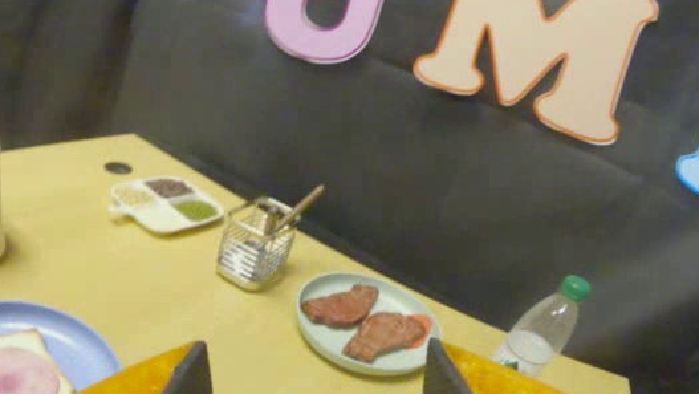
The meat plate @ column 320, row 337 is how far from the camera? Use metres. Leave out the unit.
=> 0.52
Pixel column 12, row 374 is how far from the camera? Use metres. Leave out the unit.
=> 0.27
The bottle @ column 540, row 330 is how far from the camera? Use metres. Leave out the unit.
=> 0.39
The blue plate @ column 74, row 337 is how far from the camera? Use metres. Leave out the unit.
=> 0.35
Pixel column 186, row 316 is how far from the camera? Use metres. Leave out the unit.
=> 0.49
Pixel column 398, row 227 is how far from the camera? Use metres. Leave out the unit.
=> 0.77
